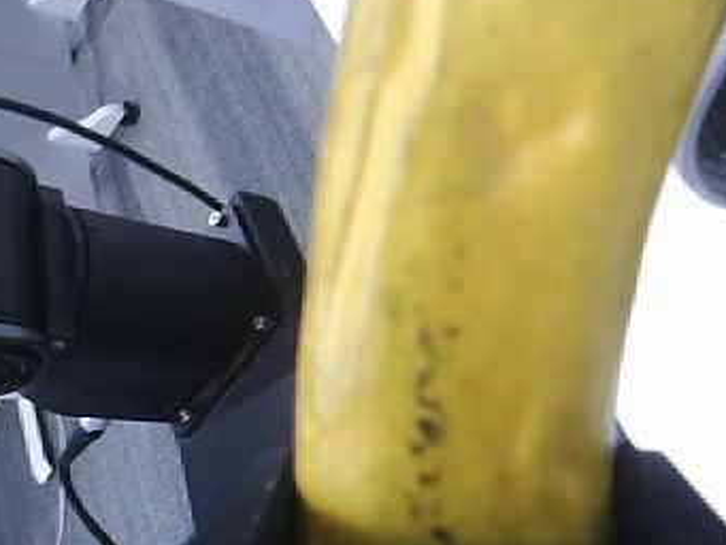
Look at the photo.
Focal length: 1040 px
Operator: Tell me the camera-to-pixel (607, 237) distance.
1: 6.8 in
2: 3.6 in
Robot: 2: 3.6 in
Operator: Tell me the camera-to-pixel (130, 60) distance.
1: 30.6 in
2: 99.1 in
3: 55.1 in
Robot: 2: 99.1 in
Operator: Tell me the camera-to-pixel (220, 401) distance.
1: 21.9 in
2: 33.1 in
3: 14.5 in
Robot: 1: 21.9 in
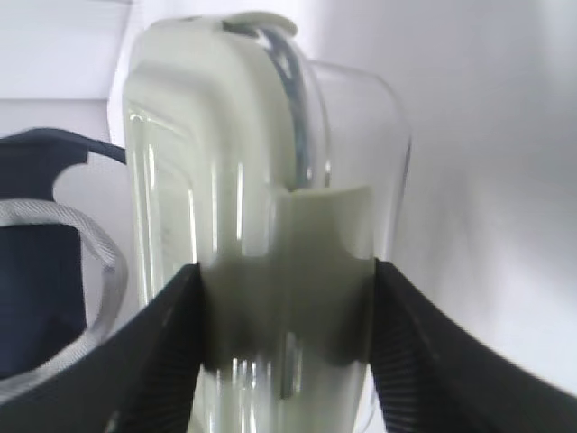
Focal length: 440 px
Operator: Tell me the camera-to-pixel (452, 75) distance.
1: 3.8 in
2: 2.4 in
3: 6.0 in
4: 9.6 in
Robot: 3: 6.0 in
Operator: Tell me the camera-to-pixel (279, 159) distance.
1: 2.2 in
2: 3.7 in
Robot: 2: 3.7 in
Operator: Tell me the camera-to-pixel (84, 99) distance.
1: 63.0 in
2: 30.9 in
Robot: 2: 30.9 in
